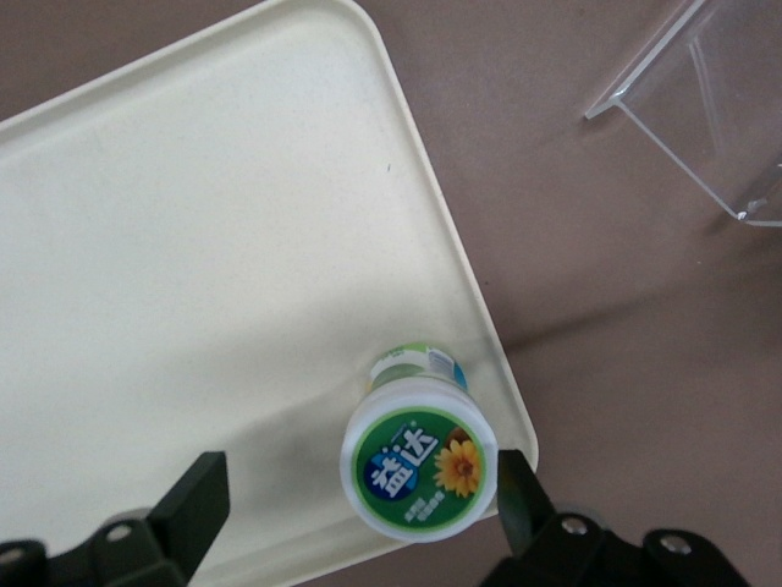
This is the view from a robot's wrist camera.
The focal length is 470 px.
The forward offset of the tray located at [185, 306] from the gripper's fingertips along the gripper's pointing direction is 8.9 centimeters.
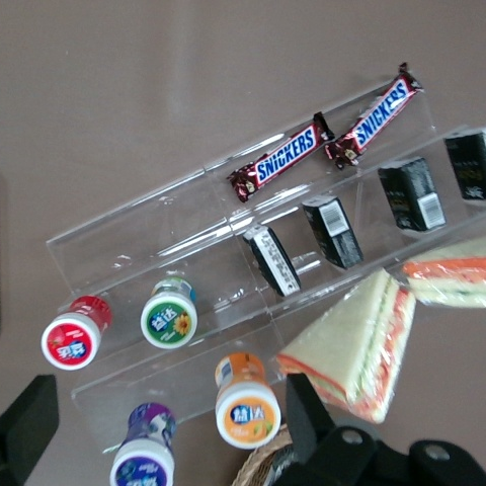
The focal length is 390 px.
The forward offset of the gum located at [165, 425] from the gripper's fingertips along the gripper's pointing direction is 21.7 centimeters.
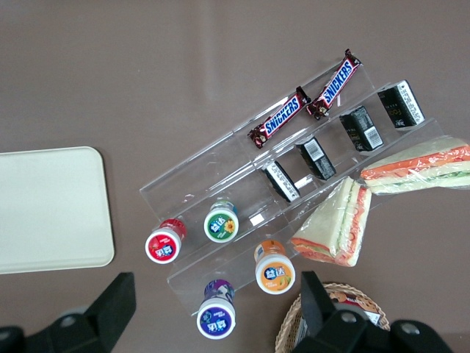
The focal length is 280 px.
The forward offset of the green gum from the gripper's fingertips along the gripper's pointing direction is 28.9 centimeters.
